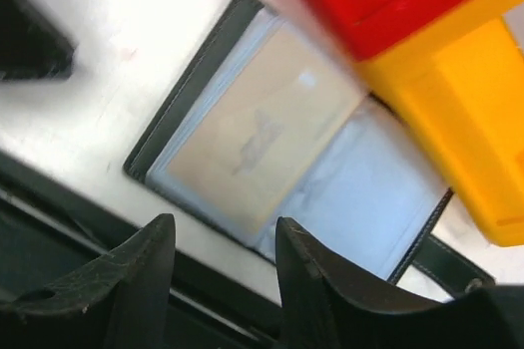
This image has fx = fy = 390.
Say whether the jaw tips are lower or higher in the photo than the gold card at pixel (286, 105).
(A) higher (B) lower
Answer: B
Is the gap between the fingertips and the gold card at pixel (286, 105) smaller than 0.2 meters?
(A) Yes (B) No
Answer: A
